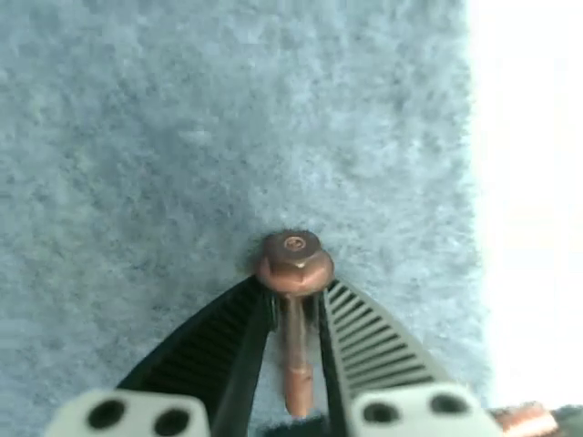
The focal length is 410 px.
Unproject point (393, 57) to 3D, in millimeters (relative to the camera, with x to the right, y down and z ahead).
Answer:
(22, -35, 90)

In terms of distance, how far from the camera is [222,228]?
0.387 ft

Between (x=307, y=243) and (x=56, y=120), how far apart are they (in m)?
0.075

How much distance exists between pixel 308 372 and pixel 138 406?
72mm

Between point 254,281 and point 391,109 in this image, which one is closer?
point 391,109

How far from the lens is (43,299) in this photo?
0.139 meters

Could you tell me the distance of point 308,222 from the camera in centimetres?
11.3

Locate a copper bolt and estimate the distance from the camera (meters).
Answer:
[294, 261], 0.109 meters

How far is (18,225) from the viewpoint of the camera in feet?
0.416

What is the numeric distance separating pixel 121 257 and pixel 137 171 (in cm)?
3.1

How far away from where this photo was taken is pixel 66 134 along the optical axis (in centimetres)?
11.2

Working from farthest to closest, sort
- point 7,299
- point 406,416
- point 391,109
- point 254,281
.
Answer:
point 7,299 → point 254,281 → point 391,109 → point 406,416

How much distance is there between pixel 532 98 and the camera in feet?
0.297

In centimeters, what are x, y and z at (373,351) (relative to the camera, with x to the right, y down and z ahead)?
(1.8, 3.0, 9.2)

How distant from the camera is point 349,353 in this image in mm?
93

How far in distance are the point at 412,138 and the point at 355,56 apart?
0.023 metres

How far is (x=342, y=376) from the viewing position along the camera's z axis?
0.283ft

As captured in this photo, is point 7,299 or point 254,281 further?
point 7,299
